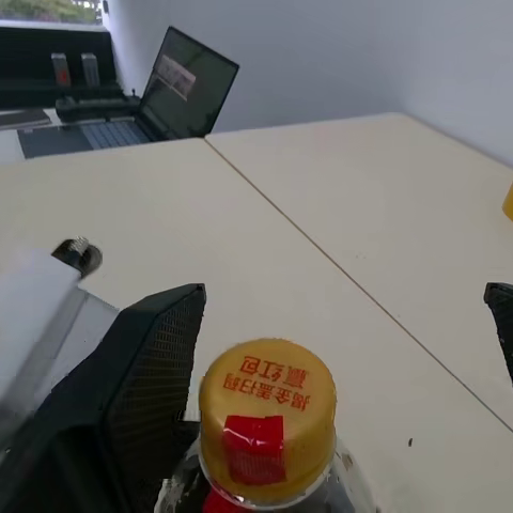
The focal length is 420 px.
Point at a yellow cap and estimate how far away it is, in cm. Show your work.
Position in the image: (268, 392)
Opposite edges: (202, 421), (332, 421)
Span in the image = 332 − 202 = 130 px
Real span ≈ 2.5 cm
Depth = focal length × real span / span in the image = 420 × 2.5 / 130 = 8.1 cm
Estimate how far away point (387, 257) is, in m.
0.41
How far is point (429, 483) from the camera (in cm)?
23.8
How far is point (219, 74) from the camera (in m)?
0.79
